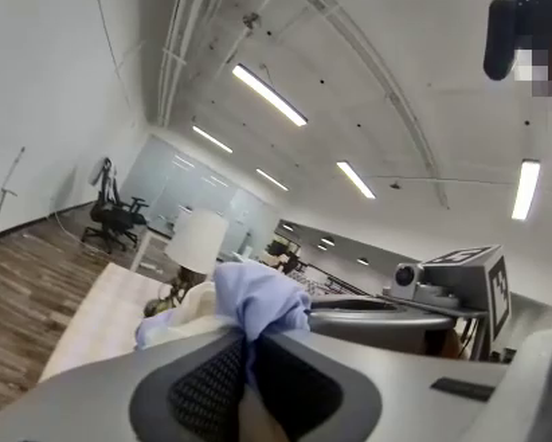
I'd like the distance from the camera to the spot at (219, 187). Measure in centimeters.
534.6 cm
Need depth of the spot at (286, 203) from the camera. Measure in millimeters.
5998 mm
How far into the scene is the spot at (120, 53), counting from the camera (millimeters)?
1451 mm
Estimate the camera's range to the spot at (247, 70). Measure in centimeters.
205.6 cm
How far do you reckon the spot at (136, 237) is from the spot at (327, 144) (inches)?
166.0 in
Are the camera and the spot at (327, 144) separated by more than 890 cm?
no
